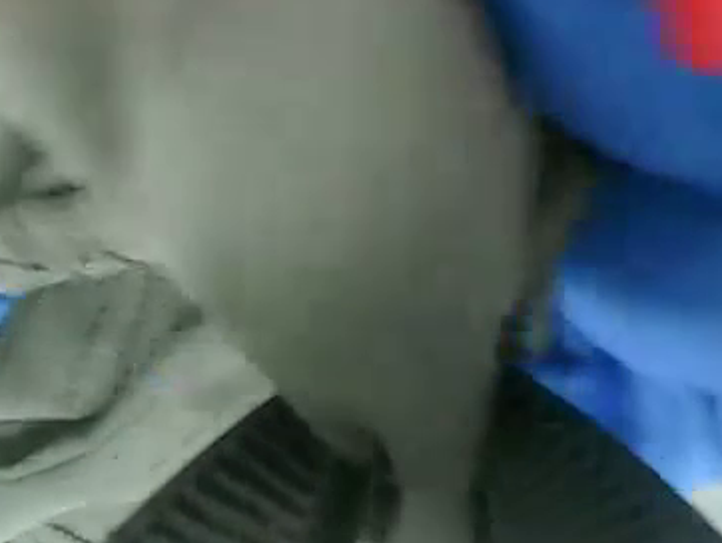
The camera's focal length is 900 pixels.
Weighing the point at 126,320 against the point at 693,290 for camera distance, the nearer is the point at 693,290.
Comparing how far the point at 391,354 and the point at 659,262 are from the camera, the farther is the point at 659,262.
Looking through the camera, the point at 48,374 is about fifteen centimetres away.
